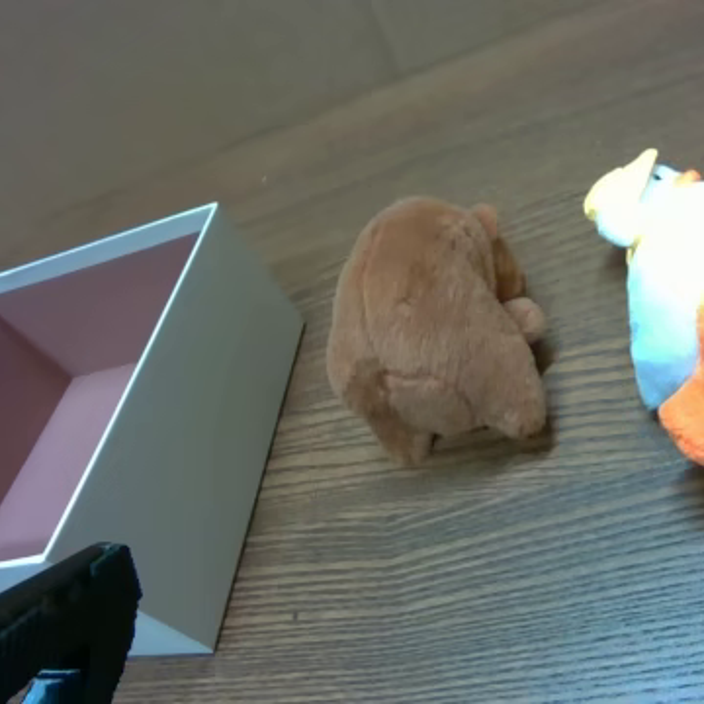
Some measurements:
Query: Please say distance from gripper finger tip until the brown plush at (439, 352).
A) 21.1 inches
B) 41.0 inches
C) 10.8 inches
D) 5.6 inches
Result: D)
